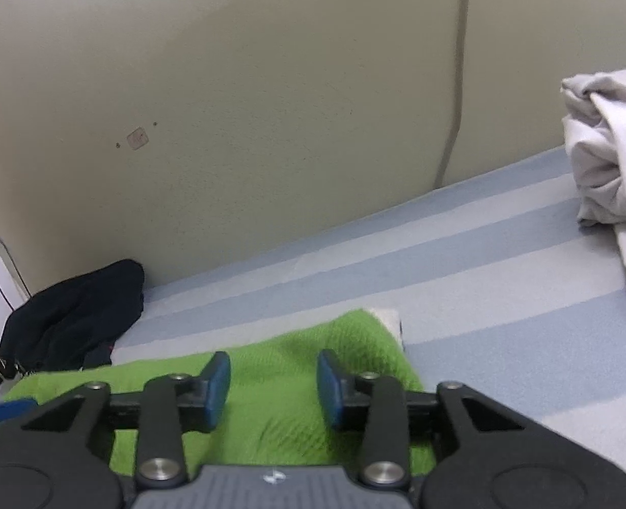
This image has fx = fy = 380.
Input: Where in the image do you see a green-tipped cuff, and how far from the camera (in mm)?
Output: Not in view.
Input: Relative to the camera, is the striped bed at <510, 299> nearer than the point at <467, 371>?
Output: No.
